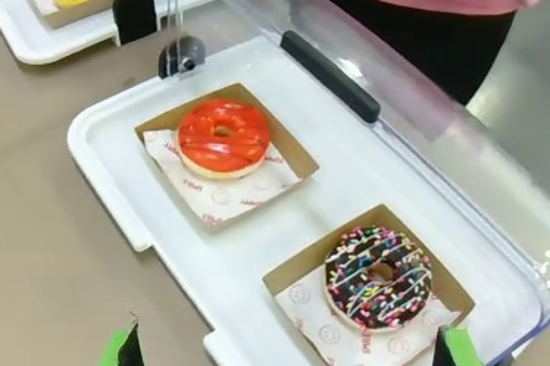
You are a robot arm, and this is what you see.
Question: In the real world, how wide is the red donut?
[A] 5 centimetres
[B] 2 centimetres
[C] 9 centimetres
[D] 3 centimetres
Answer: C

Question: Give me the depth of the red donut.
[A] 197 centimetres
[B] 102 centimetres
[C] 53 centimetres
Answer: C

